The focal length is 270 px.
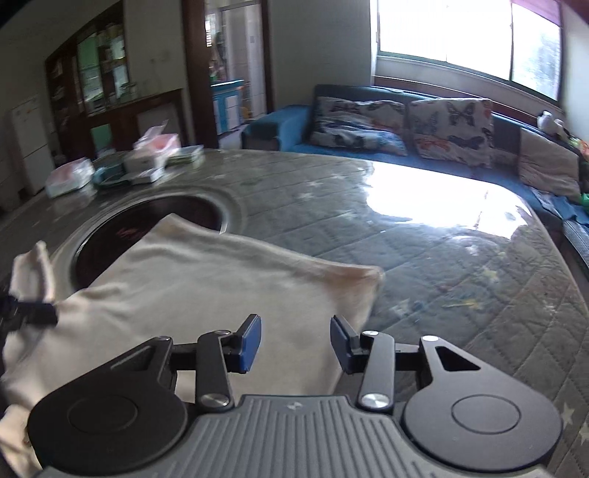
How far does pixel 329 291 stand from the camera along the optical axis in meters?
0.23

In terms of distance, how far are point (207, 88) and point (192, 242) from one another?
2.52m

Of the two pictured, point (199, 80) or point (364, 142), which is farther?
point (199, 80)

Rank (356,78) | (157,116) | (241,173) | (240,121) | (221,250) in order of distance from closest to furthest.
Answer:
(221,250)
(241,173)
(356,78)
(157,116)
(240,121)

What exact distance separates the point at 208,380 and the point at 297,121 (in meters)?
1.65

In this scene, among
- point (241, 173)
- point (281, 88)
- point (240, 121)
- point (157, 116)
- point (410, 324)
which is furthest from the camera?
point (240, 121)

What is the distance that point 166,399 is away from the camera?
0.05 metres

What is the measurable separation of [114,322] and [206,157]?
446mm

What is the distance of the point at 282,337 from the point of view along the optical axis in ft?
0.66

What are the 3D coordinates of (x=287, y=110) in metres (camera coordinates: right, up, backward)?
(-0.047, 0.948, -1.603)

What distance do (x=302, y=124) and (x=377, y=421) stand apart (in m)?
1.75

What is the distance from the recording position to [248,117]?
12.324 ft

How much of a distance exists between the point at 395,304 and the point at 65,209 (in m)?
0.63

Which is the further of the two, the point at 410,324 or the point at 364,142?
the point at 364,142

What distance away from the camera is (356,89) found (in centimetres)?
160.3

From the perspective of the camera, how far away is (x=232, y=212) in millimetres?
359

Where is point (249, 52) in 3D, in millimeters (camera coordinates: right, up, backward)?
(-687, 3113, -3288)

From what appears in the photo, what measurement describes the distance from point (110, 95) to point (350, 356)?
3.04 metres

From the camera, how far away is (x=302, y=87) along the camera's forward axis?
1.79m

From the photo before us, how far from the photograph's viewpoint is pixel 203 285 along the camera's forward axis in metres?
0.25

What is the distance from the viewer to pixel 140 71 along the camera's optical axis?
1.97m

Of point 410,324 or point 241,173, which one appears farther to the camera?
point 241,173

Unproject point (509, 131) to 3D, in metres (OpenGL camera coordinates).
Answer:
(1.495, 0.867, -1.319)
